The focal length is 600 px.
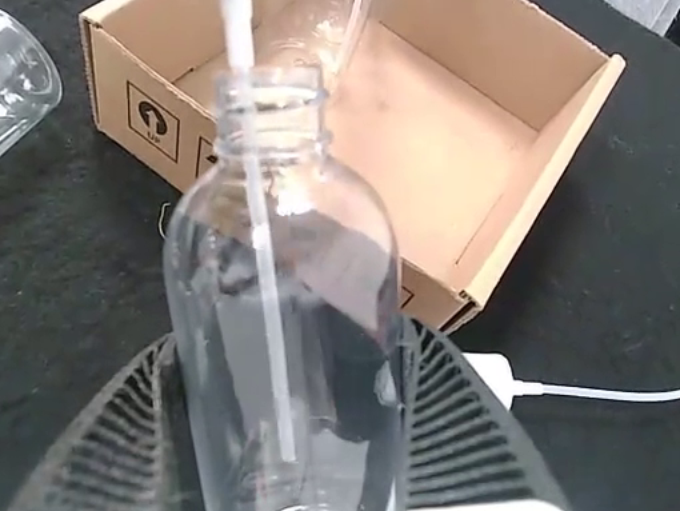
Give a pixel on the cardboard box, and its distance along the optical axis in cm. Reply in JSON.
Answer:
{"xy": [534, 190], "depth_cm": 20.6}

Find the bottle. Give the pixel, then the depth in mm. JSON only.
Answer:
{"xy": [280, 296], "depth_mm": 110}

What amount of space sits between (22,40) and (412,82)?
17.0 centimetres

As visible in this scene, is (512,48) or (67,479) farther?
(512,48)

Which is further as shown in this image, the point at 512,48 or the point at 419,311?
the point at 512,48

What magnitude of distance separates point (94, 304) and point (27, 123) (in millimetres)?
77

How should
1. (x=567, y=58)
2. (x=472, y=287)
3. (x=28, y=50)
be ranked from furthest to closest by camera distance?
(x=567, y=58) > (x=28, y=50) > (x=472, y=287)

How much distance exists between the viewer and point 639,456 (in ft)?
0.747

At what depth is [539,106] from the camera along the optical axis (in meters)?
0.293

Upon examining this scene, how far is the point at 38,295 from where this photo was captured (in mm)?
196

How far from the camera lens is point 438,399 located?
0.105 metres

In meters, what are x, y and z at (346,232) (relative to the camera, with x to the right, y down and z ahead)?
(0.001, -0.004, 0.113)

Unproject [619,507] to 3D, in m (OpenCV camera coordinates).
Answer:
(0.097, 0.088, 0.215)

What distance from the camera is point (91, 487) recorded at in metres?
0.087

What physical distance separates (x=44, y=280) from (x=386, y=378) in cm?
13.5

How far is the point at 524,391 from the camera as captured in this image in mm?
220

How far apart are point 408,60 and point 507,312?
0.136m

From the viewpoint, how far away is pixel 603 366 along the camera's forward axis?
0.244 metres

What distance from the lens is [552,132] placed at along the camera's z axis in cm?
26.1
